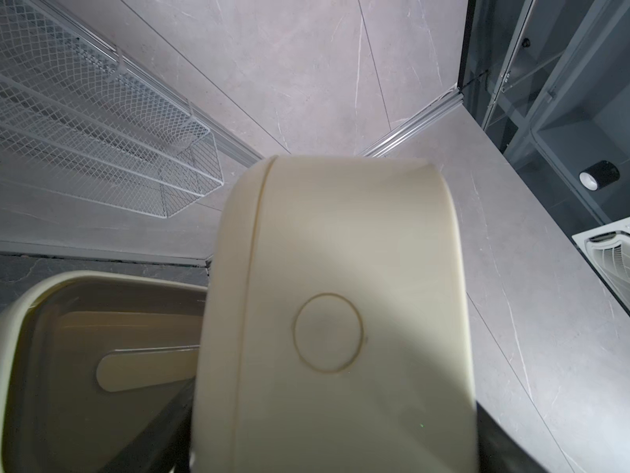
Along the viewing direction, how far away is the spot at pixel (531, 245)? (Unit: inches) 24.1 inches
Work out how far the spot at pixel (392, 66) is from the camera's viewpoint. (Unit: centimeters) 54.7 centimeters
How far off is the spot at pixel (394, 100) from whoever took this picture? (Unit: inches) 25.3 inches
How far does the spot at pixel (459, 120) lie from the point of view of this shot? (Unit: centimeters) 71.5 centimeters
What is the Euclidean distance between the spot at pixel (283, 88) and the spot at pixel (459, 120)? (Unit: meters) 0.521 meters
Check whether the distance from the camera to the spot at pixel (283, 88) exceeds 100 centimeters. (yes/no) no
